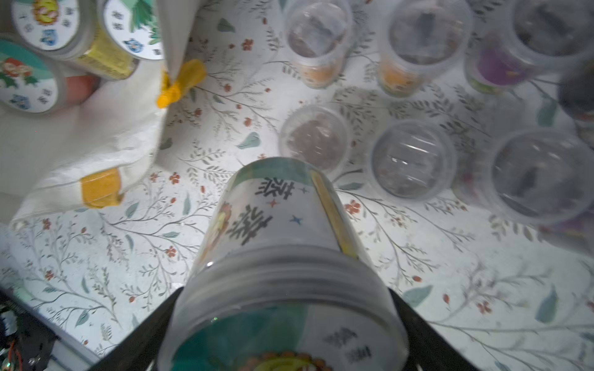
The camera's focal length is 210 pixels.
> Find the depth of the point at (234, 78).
The camera is 28.5 cm from the point at (234, 78).
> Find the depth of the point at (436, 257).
The camera is 22.1 cm from the point at (436, 257).
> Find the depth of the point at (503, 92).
The camera is 21.7 cm from the point at (503, 92).
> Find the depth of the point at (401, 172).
The camera is 17.8 cm from the point at (401, 172).
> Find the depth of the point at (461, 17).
The camera is 17.3 cm from the point at (461, 17).
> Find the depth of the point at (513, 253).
The camera is 20.6 cm from the point at (513, 253).
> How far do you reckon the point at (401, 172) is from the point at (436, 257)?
Just about 11.1 cm.
